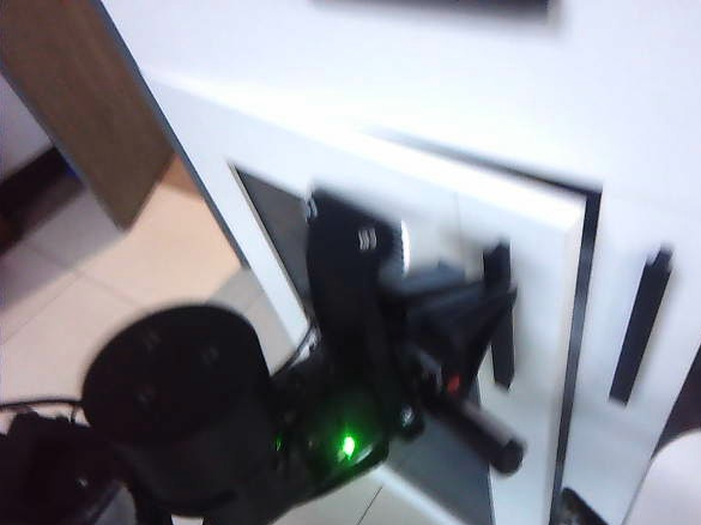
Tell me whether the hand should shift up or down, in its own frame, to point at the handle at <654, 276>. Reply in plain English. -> The gripper should go down.
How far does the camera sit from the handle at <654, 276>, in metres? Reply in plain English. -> It's about 0.283m away.
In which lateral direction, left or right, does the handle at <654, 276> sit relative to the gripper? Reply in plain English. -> My answer: right.
